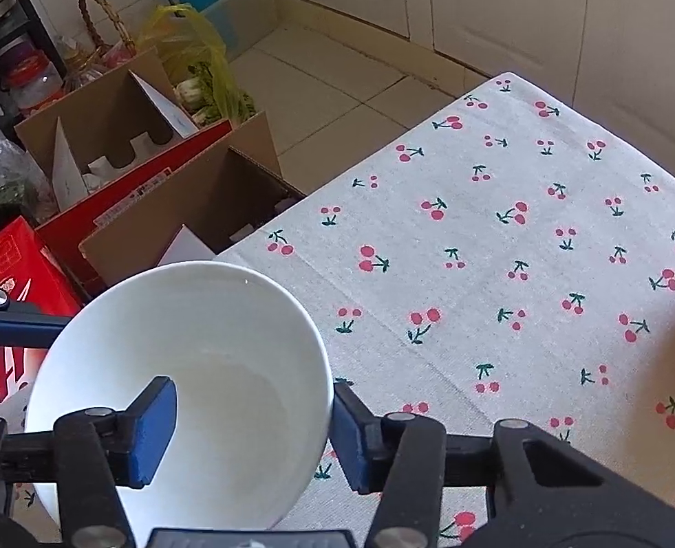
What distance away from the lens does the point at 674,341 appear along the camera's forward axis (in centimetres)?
20.1

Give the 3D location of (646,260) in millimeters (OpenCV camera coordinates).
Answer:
(159, -7, 227)

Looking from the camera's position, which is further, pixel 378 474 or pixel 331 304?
pixel 331 304

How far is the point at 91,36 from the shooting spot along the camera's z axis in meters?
1.275

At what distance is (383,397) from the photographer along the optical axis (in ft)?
0.674

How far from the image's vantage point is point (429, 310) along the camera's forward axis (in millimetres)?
226

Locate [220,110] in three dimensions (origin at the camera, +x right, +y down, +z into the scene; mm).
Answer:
(-240, -348, 1026)

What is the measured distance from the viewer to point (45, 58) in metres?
1.064

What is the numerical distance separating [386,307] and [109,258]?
0.474m

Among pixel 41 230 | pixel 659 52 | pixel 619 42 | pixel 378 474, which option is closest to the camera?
pixel 378 474

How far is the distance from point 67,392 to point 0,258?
431 mm

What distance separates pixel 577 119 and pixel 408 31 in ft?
3.350

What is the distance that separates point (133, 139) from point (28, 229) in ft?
1.518

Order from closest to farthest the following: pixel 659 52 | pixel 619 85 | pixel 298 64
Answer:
pixel 659 52
pixel 619 85
pixel 298 64

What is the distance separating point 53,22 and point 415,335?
1.526 m

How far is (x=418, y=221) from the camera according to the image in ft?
0.839

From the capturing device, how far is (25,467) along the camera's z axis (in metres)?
0.077

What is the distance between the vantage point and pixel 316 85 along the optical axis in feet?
4.297

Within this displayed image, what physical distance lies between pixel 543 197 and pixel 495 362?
0.099 metres

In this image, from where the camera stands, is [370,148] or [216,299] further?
[370,148]

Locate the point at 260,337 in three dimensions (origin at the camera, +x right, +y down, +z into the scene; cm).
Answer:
(-2.5, 2.1, 16.9)

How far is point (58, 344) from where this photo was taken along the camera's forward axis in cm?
15.7

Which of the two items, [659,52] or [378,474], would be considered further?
[659,52]
